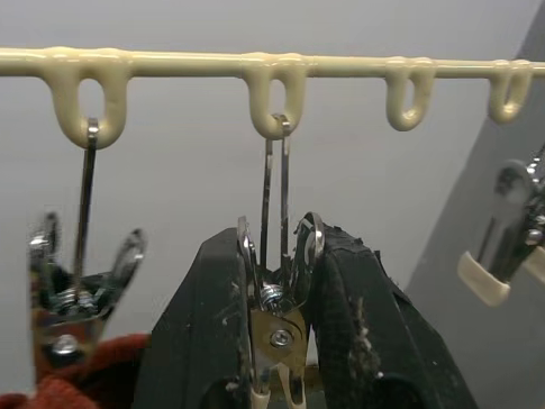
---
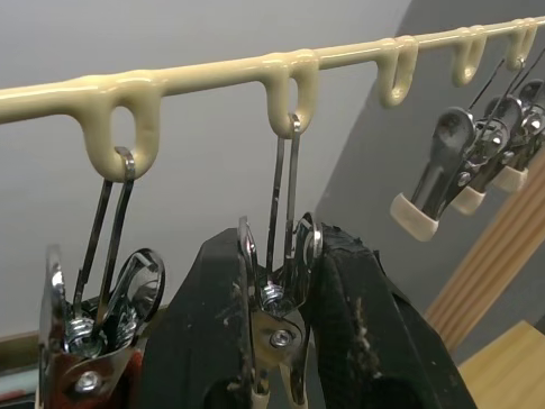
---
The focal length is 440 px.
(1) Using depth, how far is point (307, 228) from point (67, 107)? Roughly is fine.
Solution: 5 cm.
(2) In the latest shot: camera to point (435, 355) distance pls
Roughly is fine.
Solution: 7 cm.
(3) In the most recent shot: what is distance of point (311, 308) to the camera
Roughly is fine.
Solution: 9 cm.
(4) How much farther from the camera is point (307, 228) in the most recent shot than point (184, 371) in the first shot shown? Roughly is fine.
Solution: 3 cm.
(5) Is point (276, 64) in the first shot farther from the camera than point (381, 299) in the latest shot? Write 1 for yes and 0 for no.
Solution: 1
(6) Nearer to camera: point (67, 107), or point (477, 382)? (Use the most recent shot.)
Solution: Point (67, 107).
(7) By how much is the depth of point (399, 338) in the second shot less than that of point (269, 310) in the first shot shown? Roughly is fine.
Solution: 3 cm.
